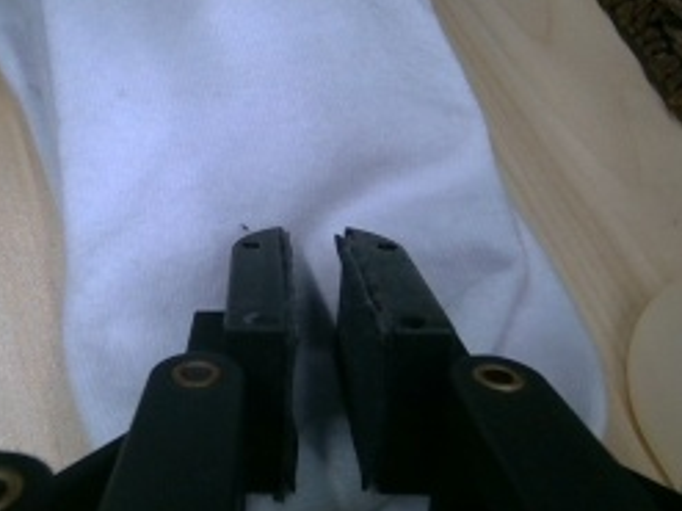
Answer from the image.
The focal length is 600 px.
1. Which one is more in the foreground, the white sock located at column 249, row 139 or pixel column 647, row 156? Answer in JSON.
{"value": "white sock located at column 249, row 139"}
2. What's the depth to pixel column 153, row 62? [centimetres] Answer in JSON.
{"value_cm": 9}
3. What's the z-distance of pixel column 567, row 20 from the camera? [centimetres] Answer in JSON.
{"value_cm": 16}
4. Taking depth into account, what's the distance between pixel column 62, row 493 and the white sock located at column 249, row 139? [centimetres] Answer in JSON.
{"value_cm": 6}
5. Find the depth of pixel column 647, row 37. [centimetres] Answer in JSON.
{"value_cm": 15}
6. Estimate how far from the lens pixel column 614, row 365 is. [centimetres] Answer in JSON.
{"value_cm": 13}
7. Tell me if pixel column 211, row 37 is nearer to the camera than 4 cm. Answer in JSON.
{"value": false}
